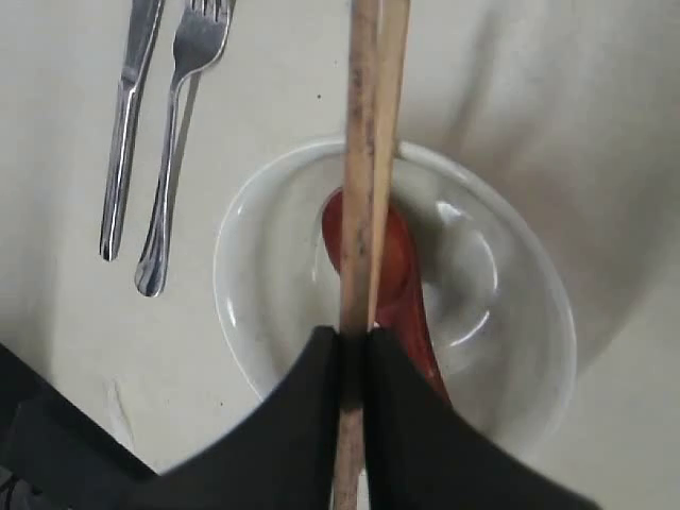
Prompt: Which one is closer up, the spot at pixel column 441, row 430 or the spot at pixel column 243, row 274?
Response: spot at pixel column 441, row 430

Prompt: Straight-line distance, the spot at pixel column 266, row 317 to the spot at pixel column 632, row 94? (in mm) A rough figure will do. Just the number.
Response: 153

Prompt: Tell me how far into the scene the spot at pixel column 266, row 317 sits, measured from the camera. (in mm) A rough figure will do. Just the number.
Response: 214

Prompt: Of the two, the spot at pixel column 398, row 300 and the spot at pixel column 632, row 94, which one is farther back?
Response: spot at pixel column 398, row 300

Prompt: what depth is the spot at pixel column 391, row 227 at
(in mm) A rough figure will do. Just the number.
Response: 192

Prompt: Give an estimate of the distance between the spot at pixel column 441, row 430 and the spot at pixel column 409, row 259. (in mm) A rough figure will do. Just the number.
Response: 119

